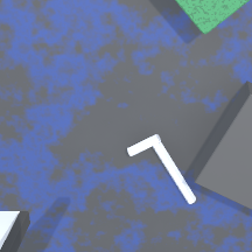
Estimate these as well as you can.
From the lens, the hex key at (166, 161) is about eighteen inches away.
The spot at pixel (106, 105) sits eighteen inches from the camera.
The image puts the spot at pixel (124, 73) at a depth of seventeen inches.
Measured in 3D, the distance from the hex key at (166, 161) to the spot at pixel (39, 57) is five inches.
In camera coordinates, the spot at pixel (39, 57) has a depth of eighteen inches.
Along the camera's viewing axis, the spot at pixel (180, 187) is nineteen inches out.
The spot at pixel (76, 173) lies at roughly nineteen inches from the camera.
